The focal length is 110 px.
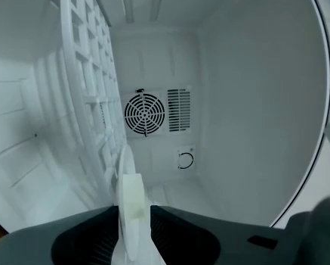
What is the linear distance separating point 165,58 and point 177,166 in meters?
0.253

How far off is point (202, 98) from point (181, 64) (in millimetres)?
86

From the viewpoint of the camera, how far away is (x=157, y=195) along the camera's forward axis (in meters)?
0.246

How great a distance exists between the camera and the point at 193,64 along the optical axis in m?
0.244

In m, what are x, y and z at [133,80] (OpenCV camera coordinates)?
(-0.061, -0.109, 0.225)

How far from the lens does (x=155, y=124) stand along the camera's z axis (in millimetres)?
255

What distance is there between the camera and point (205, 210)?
8.22 inches

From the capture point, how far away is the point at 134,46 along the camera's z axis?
0.688 feet

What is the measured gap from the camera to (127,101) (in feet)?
0.759

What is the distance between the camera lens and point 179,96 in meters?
0.254

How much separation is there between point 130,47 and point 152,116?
0.502ft

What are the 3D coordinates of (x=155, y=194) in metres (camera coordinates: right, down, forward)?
(-0.019, 0.147, 0.249)

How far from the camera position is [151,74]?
9.08 inches

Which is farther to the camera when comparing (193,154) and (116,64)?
(193,154)

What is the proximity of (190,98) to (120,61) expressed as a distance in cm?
16.6

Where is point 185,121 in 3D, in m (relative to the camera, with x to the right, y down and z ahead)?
(0.047, -0.025, 0.269)

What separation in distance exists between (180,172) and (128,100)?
22.2 centimetres

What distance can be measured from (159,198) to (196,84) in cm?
27.0

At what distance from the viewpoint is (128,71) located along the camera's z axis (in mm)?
219
